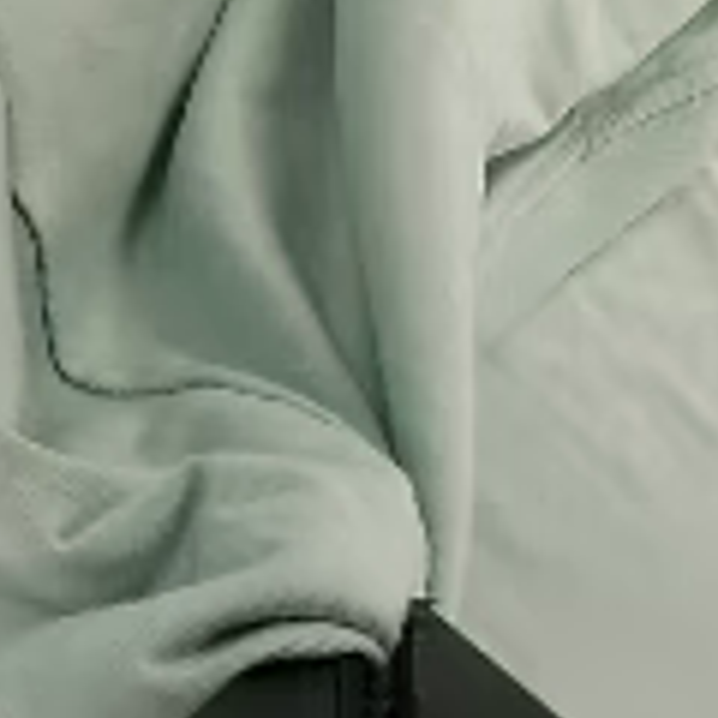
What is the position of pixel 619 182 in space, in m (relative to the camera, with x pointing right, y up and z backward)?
(0.065, 0.044, -0.362)

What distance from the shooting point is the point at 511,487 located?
0.36 meters

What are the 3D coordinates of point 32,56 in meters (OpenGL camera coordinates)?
(-0.058, 0.054, -0.259)

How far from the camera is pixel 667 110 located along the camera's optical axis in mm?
365

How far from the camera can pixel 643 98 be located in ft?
1.18

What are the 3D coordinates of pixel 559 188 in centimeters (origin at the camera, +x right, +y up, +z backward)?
(4.9, 4.1, -35.0)

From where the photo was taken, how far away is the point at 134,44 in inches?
10.59

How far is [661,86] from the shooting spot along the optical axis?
0.36 meters

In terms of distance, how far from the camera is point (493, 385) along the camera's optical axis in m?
0.35

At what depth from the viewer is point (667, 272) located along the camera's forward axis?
38.4cm

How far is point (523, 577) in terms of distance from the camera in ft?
1.20

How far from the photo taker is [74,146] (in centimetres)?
26.3
